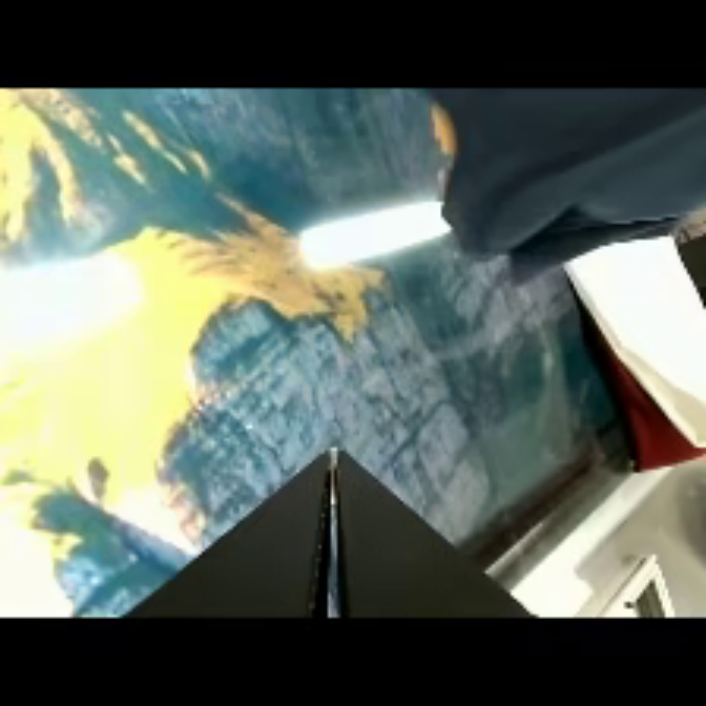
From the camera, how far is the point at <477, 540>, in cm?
72.9 cm
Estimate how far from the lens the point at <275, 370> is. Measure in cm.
57.5 cm
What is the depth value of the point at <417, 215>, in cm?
74.2 cm
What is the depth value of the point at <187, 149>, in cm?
55.5 cm
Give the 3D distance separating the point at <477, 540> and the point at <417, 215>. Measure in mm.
321 mm
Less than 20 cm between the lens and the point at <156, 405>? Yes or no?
no
